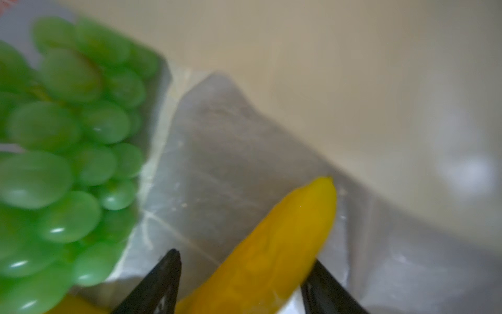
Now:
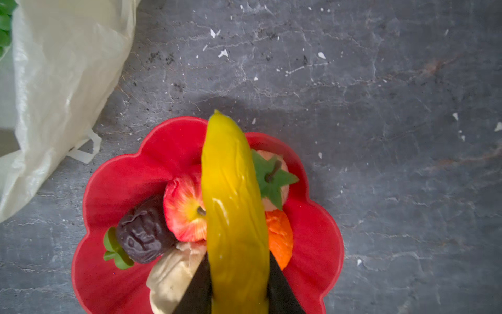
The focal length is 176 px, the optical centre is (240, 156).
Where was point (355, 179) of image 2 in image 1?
out of view
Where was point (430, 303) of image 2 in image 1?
out of view
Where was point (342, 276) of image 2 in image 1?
out of view
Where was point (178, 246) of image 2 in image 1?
out of view
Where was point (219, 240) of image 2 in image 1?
moved
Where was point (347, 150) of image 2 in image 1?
out of view
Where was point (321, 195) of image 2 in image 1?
out of view
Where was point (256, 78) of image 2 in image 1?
out of view
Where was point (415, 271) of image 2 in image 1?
out of view
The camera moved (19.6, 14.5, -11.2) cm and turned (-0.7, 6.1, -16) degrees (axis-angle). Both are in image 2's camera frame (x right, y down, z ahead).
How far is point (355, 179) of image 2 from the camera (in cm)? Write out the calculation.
In image 1: out of view, so can't triangulate
Estimated depth ≈ 20.4 cm
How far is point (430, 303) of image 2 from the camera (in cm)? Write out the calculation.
In image 1: out of view, so can't triangulate
Estimated depth ≈ 20.7 cm
